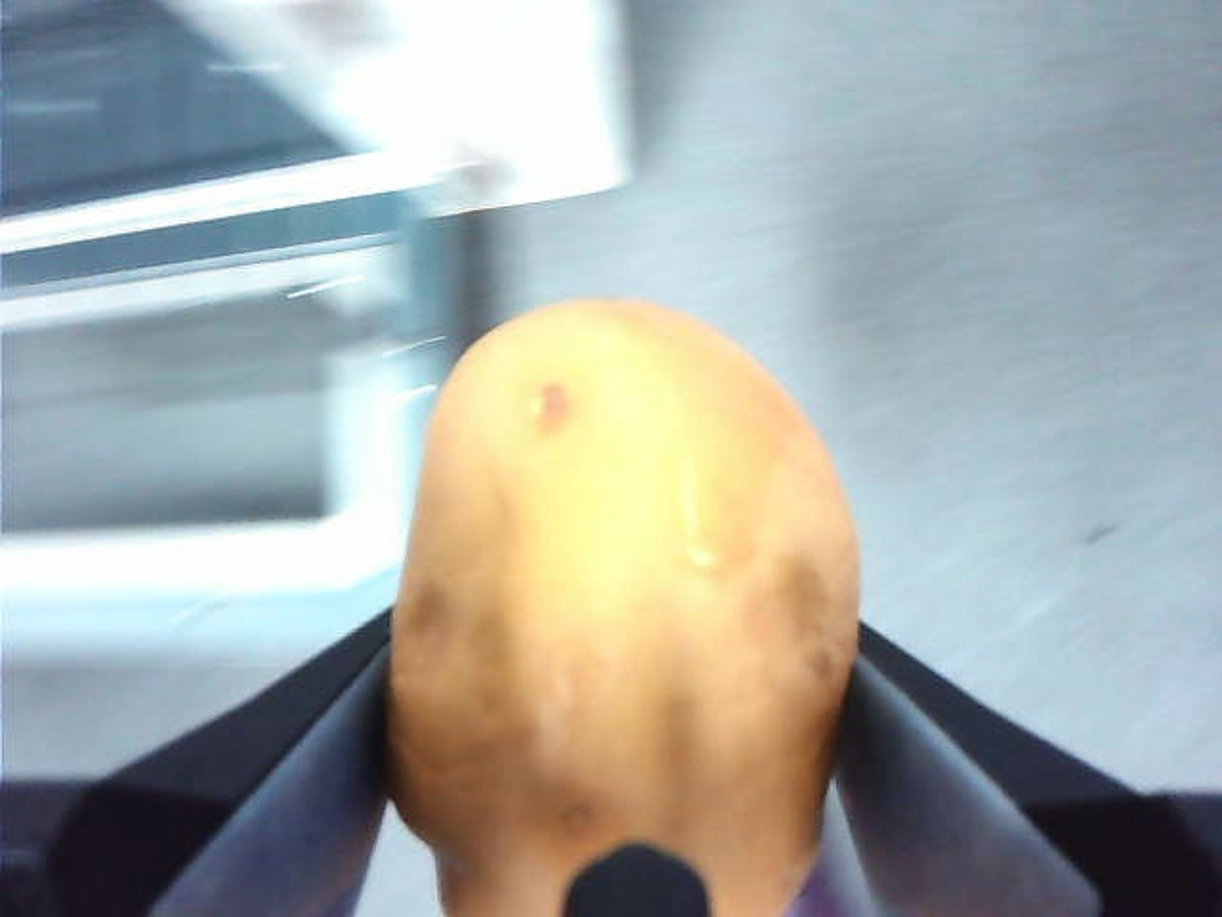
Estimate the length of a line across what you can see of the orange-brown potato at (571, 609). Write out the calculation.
True size ~ 5.5 cm
Edges: (396, 609), (856, 609)
Apparent size = 856 - 396 = 460 px
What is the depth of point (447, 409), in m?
0.101
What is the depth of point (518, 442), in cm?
9.1
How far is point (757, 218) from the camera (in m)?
0.322
